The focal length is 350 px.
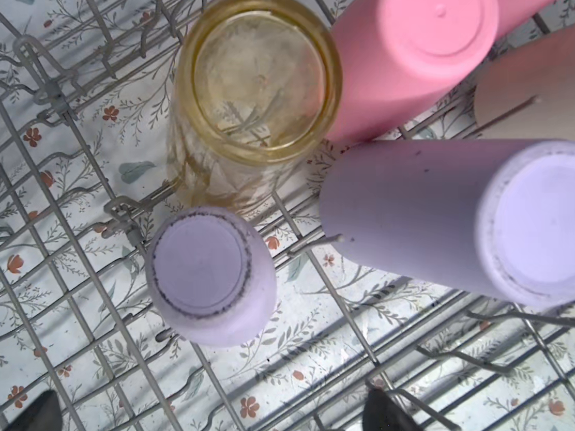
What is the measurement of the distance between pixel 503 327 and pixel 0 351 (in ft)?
1.401

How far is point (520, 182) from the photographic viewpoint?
0.152 meters

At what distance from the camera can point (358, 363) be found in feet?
1.021

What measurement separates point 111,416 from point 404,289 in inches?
10.49

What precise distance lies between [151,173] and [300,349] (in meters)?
0.191

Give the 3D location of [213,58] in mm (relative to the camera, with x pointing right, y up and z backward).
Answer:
(-27, 53, -121)

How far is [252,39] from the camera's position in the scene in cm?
12.5

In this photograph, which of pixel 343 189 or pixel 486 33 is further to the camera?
pixel 343 189

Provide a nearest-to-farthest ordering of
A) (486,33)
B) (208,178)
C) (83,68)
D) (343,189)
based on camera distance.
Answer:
(208,178), (486,33), (343,189), (83,68)

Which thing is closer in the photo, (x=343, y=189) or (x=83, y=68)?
(x=343, y=189)

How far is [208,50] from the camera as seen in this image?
0.120 m

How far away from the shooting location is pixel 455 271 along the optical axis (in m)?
0.169

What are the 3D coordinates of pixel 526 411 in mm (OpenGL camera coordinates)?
(186, -148, -333)

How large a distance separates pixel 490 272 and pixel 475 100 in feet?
0.602

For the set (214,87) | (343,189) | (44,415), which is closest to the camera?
(44,415)

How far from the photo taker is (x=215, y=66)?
0.121 metres

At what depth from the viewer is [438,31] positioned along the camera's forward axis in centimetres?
18.0

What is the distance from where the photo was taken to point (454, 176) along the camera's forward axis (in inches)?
6.46

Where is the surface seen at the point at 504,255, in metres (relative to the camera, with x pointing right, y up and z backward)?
(0.078, -0.014, -0.152)

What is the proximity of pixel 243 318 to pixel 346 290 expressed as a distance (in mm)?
171

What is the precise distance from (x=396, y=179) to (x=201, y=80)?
11.6 cm

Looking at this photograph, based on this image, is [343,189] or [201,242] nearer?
[201,242]

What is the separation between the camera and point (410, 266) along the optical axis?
0.653 ft
